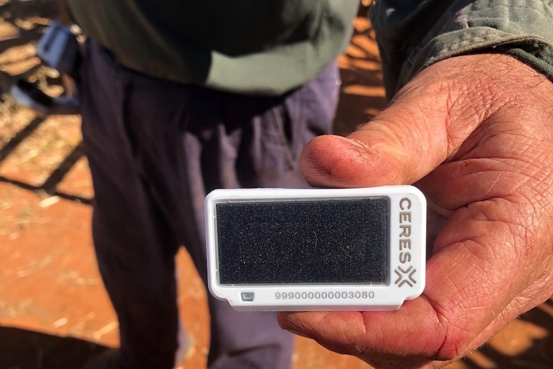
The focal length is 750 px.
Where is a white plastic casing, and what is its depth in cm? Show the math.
Pixel: (332, 293)
Opposite edges: (207, 260), (425, 249)
Size in pixels = sqrt((425 - 207)**2 + (260 - 249)**2) = 218 px
True size ~ 7.7 cm
Depth = focal length * true size / size in pixels = 750 * 7.7 / 218 = 26.5 cm
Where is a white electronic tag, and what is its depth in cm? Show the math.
Pixel: (317, 247)
Opposite edges: (207, 247), (425, 247)
Size in pixels = 425 - 207 = 218 px
True size ~ 7.7 cm
Depth = focal length * true size / size in pixels = 750 * 7.7 / 218 = 26.5 cm
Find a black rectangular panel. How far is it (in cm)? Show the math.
Pixel: (303, 241)
Opposite edges: (218, 244), (387, 239)
Size in pixels = sqrt((387 - 218)**2 + (244 - 239)**2) = 169 px
True size ~ 6.0 cm
Depth = focal length * true size / size in pixels = 750 * 6.0 / 169 = 26.6 cm
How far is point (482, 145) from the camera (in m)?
0.27
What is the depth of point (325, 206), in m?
0.26
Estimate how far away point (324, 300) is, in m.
0.27
